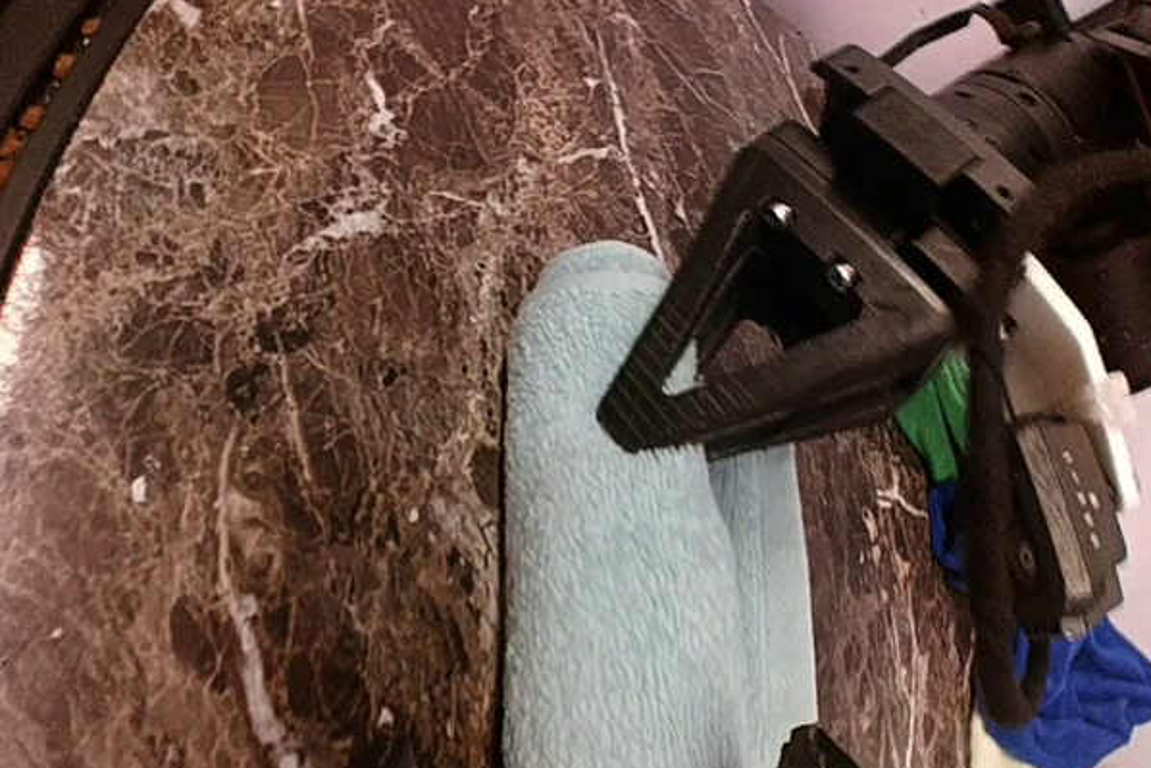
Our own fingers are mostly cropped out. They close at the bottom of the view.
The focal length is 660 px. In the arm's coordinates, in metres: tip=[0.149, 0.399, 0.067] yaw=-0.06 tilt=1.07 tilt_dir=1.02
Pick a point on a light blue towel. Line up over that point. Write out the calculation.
Light blue towel: at (661, 647)
Where the gripper would land: (433, 744)
Gap right in the image: about 0.028 m
Gap up in the image: about 0.022 m
Image right, in the arm's axes = (cos(yaw), sin(yaw)) = (cos(-0.06), sin(-0.06)) = (0.998, -0.060)
Image up, in the arm's axes = (-sin(yaw), cos(yaw)) = (0.060, 0.998)
Move = gap right * image right + gap up * image up = 0.028 * (0.998, -0.060) + 0.022 * (0.060, 0.998) = (0.029, 0.020) m
Goal = tip + move = (0.149, 0.399) + (0.029, 0.020) = (0.178, 0.419) m
Distance to move = sqrt(0.029^2 + 0.020^2) = 0.035 m
Lined up before the move (within 0.02 m)? 0.035 >= 0.02, so no
